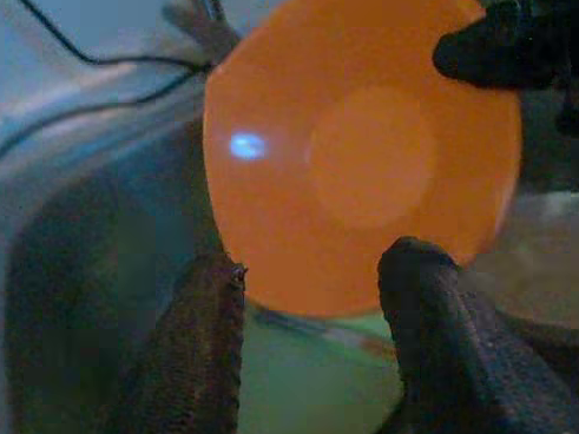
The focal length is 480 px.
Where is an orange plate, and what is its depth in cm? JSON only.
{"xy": [343, 149], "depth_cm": 29.5}
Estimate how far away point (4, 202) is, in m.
0.36
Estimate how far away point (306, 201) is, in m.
0.31
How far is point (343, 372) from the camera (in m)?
0.35
